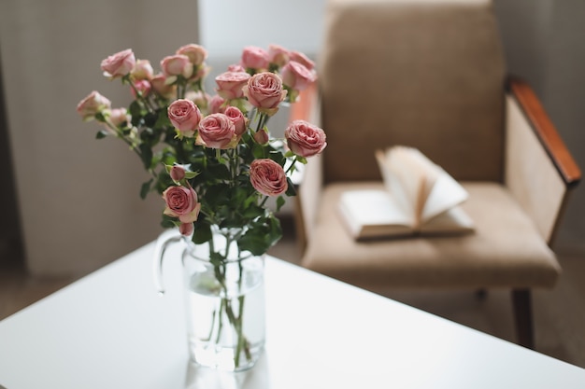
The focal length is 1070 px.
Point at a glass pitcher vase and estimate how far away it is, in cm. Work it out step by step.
Pixel: (220, 298)
Opposite edges: (203, 244), (242, 369)
Span in the image = √((242 - 203)² + (369 - 244)²) = 131 px
Real span ≈ 19.4 cm
Distance from the camera = focal length × real span / span in the image = 1070 × 19.4 / 131 = 158.5 cm
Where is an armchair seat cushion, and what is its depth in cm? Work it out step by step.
Pixel: (438, 255)
Opposite edges: (307, 247), (554, 255)
Span in the image = √((554 - 307)² + (255 - 247)²) = 247 px
Real span ≈ 46.0 cm
Distance from the camera = focal length × real span / span in the image = 1070 × 46.0 / 247 = 199.3 cm
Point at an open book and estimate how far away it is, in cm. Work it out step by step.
Pixel: (406, 200)
Opposite edges: (339, 204), (467, 195)
Span in the image = √((467 - 339)² + (204 - 195)²) = 128 px
Real span ≈ 24.8 cm
Distance from the camera = focal length × real span / span in the image = 1070 × 24.8 / 128 = 207.3 cm
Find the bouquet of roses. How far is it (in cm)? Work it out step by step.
Pixel: (213, 137)
Opposite edges: (101, 64), (293, 189)
Span in the image = √((293 - 101)² + (189 - 64)²) = 229 px
Real span ≈ 32.2 cm
Distance from the camera = focal length × real span / span in the image = 1070 × 32.2 / 229 = 150.5 cm
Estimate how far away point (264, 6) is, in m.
2.652
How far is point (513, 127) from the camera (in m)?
2.271
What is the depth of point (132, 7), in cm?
238.0
